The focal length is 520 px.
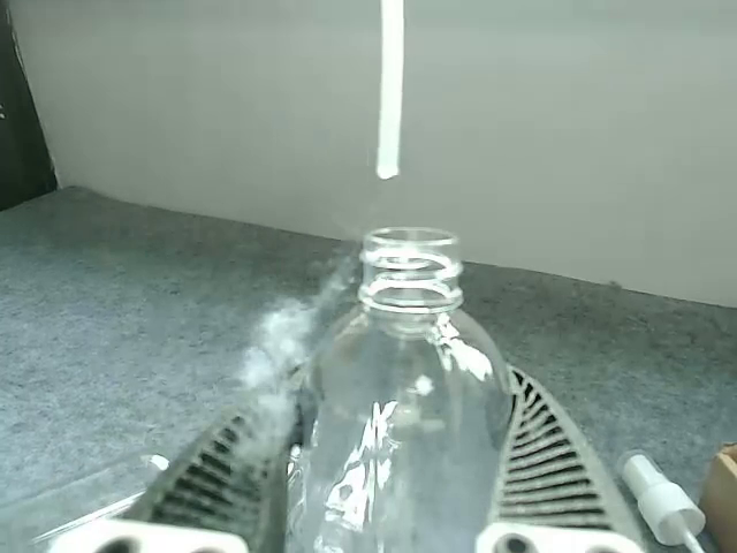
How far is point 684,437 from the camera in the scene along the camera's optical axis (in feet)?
0.972

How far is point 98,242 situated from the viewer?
0.553 m

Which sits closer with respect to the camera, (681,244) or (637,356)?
(637,356)

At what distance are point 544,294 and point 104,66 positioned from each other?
21.20 inches

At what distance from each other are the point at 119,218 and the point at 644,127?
1.822ft

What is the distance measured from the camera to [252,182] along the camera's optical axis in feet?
1.875

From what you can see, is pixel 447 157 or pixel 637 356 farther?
pixel 447 157

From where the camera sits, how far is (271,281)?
470mm

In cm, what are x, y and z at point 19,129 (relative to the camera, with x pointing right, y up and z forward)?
(-45.6, 18.5, 65.2)

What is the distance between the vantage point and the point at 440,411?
0.091 meters

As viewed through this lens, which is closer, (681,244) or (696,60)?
(696,60)

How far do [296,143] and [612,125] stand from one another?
0.958 feet

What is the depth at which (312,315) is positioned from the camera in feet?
1.370

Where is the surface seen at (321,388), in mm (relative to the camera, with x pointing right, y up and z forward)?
(-11, -21, 99)

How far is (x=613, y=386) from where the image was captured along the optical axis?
1.100ft

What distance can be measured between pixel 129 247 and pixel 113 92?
7.77 inches

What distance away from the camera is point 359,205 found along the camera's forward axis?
527 millimetres
